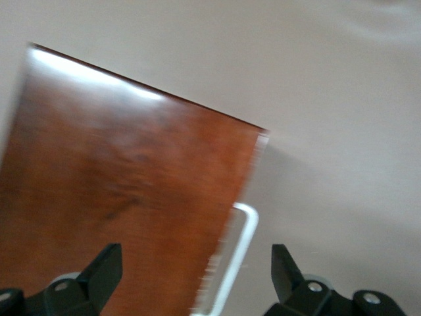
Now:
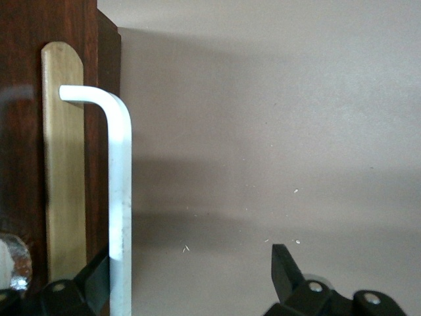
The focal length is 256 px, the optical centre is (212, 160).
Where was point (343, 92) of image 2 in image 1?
[353, 210]
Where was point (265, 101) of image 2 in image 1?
[313, 201]
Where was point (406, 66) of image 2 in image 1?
[387, 208]
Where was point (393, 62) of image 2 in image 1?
[381, 203]
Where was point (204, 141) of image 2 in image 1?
[274, 212]
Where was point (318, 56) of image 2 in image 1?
[347, 188]
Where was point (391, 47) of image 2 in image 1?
[383, 196]
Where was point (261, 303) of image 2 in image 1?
hidden
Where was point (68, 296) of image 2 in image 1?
on the gripper
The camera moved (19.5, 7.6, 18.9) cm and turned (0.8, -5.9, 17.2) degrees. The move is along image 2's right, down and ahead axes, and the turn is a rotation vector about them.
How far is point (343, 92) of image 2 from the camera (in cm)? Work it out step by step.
Match in image 1: (353, 210)
Lens distortion: small
With the camera's turn undone = (353, 210) rotated by (-0.8, 5.9, -17.2) degrees = (399, 166)
Disparity in y = 166 - 92 = 74 px
Pixels from centre = 166 - 160 = 6 px
Depth = (focal length × move down - pixels from centre × move ahead) / disparity = (256 × 7.6 - 6 × 18.9) / 74 = (1945.6 - 113.4) / 74 = 1832.2 / 74 = 24.8 cm
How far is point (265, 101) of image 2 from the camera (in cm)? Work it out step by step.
Match in image 1: (313, 201)
Lens distortion: small
With the camera's turn undone = (313, 201) rotated by (-0.8, 5.9, -17.2) degrees = (353, 169)
Disparity in x = 353 - 265 = 88 px
Pixels from centre = 353 - 212 = 141 px
Depth = (focal length × move right - pixels from centre × move ahead) / disparity = (256 × 19.5 - 141 × 18.9) / 88 = (4992 - 2664.9) / 88 = 2327.1 / 88 = 26.4 cm
